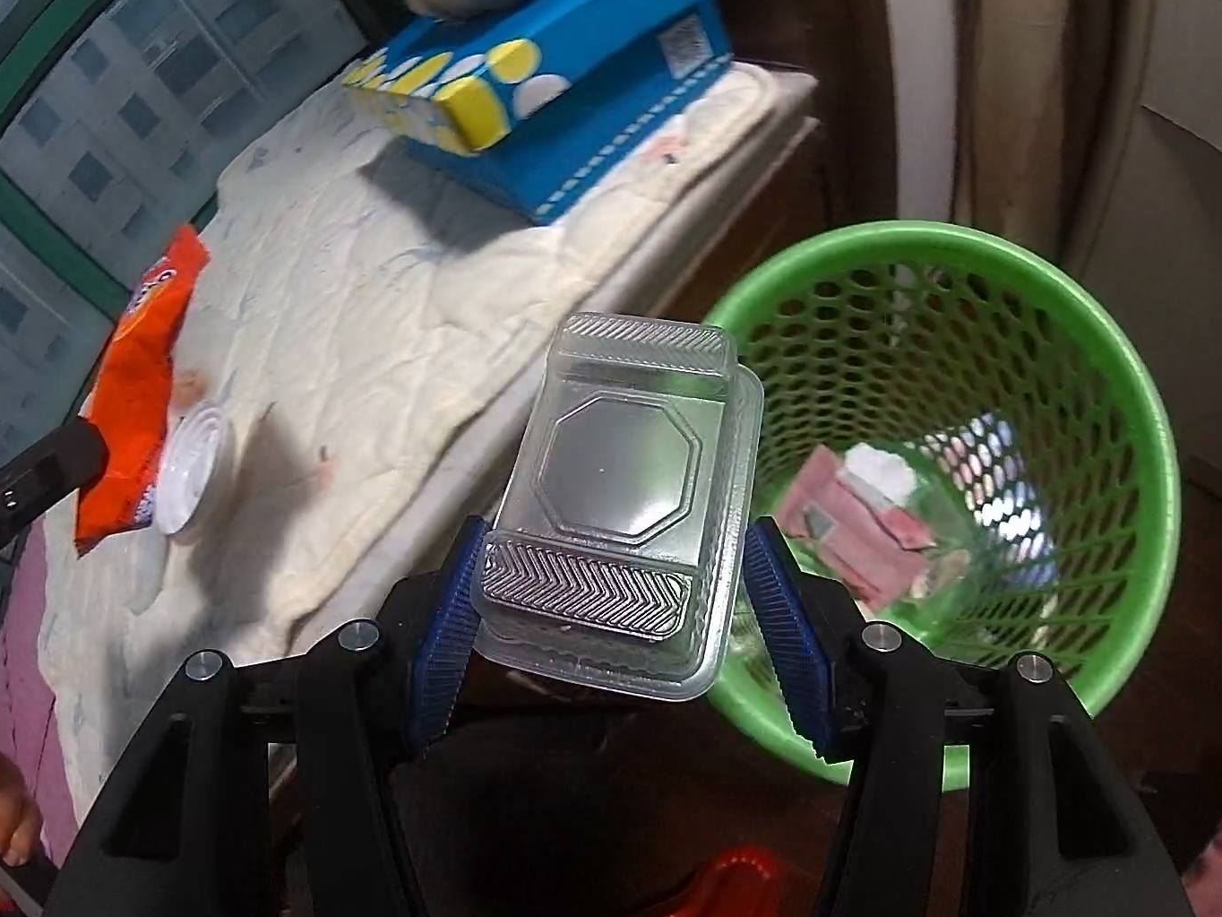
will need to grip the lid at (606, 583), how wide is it 4.9 cm
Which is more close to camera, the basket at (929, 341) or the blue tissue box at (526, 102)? the blue tissue box
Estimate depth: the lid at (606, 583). 9.8 cm
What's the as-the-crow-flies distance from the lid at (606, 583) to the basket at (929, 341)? 30.0 cm
